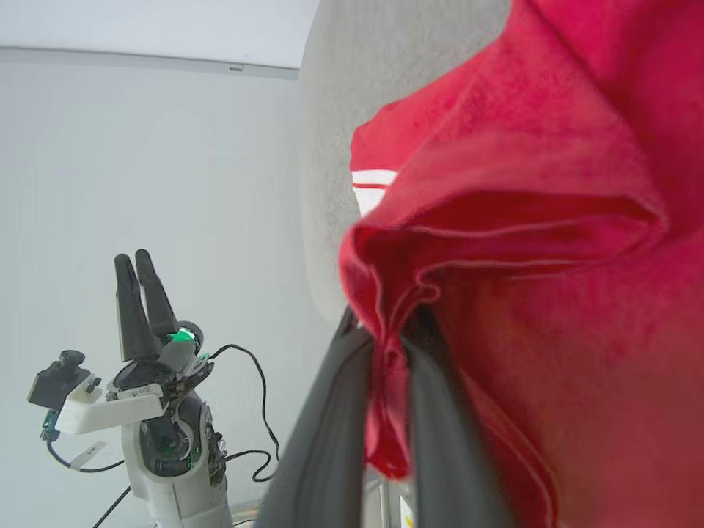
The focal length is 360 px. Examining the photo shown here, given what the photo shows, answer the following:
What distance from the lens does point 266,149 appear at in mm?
1051

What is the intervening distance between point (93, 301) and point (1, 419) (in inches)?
11.42

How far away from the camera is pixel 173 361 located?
295 millimetres

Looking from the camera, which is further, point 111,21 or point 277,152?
point 277,152

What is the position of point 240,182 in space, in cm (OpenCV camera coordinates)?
(-31.3, -23.2, 103.4)

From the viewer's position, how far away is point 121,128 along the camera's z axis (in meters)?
0.952

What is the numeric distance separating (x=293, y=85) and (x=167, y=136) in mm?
379

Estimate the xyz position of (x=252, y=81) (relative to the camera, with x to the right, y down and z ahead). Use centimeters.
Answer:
(-28.4, -52.5, 103.4)

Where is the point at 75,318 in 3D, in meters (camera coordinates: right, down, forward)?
(-0.607, 0.120, 0.820)

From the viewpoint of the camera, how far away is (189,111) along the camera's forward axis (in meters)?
0.995

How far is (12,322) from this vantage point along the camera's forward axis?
77.2 cm

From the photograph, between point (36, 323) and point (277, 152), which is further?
point (277, 152)

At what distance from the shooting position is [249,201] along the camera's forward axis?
3.396ft

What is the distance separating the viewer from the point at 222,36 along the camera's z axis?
2.866 feet

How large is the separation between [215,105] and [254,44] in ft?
0.672

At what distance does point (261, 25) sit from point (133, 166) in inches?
19.09

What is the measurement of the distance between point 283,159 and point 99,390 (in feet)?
2.838

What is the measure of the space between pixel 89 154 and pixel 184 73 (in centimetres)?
32.6

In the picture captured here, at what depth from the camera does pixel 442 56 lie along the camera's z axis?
0.644 ft

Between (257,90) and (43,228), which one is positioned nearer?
(43,228)

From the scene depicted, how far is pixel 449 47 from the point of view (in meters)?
0.189
